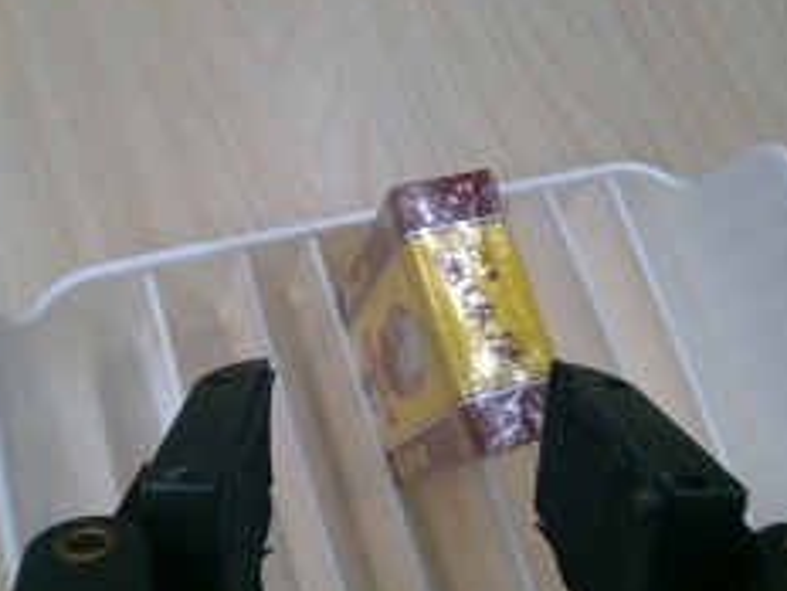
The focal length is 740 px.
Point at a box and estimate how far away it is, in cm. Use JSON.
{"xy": [439, 303], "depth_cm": 15.1}
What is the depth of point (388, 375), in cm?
18.6
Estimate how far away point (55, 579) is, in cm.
6.2
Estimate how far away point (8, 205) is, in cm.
27.1
